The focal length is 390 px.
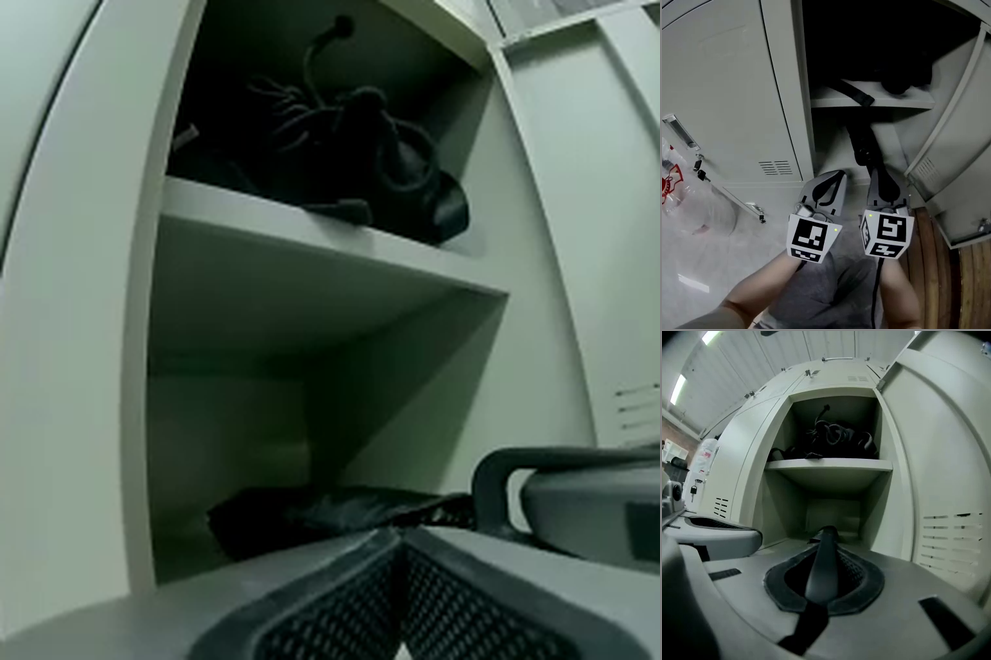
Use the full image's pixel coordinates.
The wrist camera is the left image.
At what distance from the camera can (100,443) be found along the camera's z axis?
0.09 meters

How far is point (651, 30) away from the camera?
0.21 meters

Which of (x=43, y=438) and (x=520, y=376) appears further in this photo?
(x=520, y=376)

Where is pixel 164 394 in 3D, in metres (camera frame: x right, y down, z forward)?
(-0.202, 0.076, 0.467)

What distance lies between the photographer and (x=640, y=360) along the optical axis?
0.668 ft

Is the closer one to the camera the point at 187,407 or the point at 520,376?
the point at 520,376

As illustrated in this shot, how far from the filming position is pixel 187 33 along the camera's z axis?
140 mm

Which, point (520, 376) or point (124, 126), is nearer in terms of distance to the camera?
point (124, 126)

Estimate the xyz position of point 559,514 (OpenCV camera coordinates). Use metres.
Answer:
(0.085, 0.071, 0.125)

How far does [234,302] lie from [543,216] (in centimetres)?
23.9

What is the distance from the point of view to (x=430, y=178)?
24.0cm

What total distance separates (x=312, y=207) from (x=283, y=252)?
0.03 metres

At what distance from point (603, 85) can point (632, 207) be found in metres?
0.12

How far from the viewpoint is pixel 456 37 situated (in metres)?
0.29

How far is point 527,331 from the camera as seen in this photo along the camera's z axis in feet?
0.89

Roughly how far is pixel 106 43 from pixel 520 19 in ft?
1.56

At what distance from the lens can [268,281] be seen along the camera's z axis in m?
0.25
